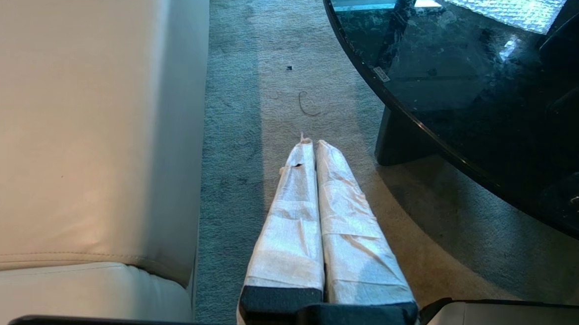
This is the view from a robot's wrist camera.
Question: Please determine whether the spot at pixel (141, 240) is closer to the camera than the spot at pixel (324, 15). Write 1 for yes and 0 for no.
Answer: 1

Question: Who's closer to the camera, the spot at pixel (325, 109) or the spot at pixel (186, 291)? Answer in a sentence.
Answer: Out of the spot at pixel (325, 109) and the spot at pixel (186, 291), closest to the camera is the spot at pixel (186, 291).

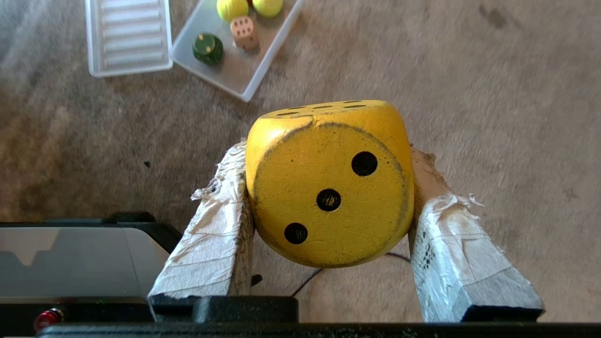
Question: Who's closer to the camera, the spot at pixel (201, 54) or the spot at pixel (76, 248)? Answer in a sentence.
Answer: Out of the spot at pixel (201, 54) and the spot at pixel (76, 248), closest to the camera is the spot at pixel (76, 248).

